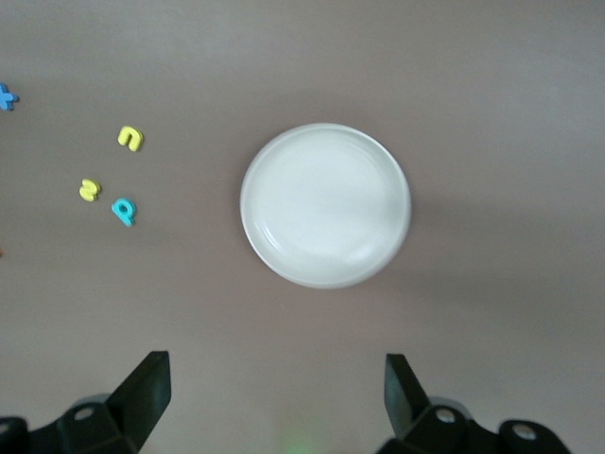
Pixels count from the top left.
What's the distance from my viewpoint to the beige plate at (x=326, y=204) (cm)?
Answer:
About 45.1 cm from the camera.
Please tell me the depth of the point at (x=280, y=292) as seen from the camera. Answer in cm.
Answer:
Roughly 49.9 cm from the viewpoint.
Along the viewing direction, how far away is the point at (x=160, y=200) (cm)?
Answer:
It's 46.6 cm away.
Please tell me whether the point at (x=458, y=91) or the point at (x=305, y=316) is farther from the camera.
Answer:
The point at (x=305, y=316) is the more distant one.
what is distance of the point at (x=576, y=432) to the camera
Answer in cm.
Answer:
The point at (x=576, y=432) sits about 54.7 cm away.
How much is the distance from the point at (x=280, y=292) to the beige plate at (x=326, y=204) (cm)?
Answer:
About 14.0 cm, straight-line.
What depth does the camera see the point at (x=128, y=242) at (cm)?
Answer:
I'd say 48.6 cm.
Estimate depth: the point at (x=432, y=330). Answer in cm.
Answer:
The camera is 50.5 cm from the point at (x=432, y=330).
